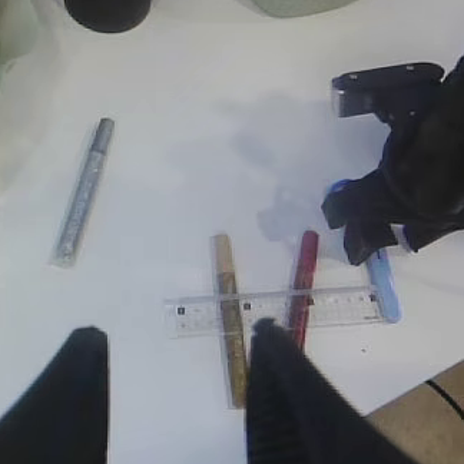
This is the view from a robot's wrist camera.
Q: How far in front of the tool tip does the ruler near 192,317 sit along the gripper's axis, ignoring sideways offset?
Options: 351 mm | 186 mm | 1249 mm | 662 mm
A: 351 mm
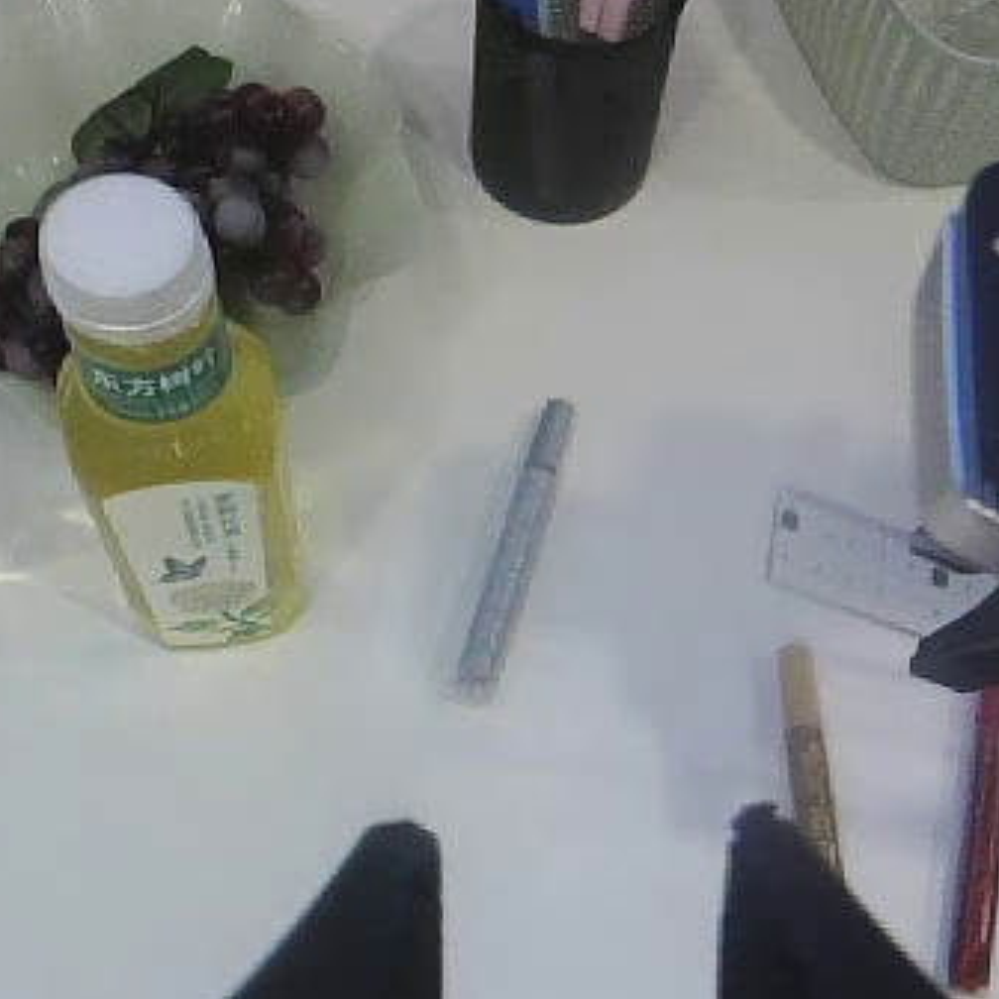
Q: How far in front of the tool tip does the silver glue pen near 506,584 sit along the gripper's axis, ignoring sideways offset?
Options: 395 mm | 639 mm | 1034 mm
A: 395 mm
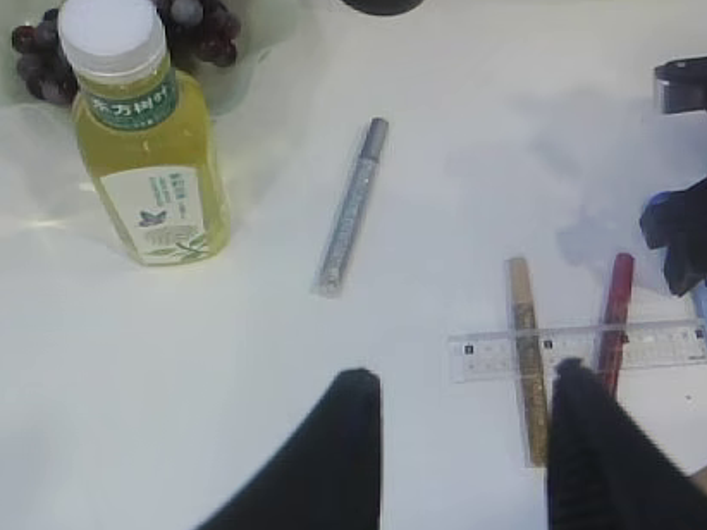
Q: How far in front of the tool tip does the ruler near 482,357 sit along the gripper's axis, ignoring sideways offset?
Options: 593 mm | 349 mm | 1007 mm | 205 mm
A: 349 mm
